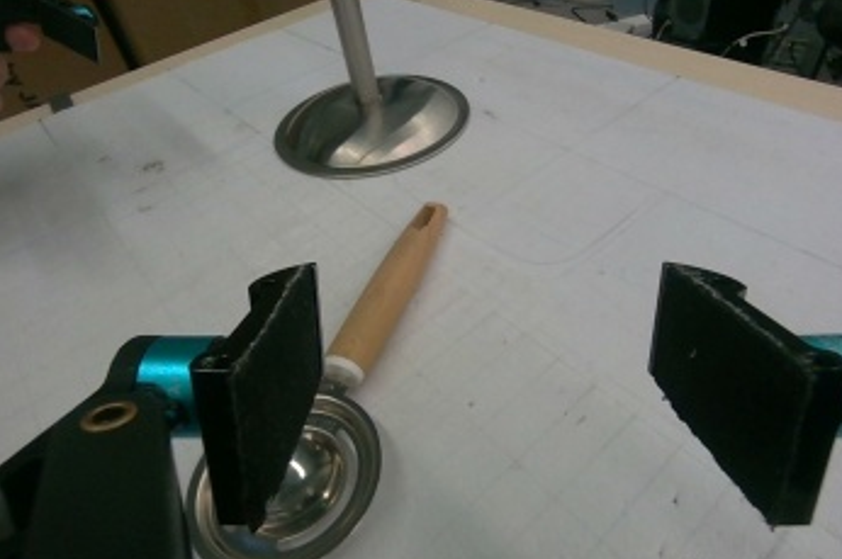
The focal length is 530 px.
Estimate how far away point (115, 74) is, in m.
1.686
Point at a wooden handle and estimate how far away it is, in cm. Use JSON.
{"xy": [378, 309], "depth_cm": 24.1}
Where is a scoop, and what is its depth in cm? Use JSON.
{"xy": [327, 492], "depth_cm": 18.9}
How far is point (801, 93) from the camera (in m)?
0.359
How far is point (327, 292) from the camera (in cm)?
27.6
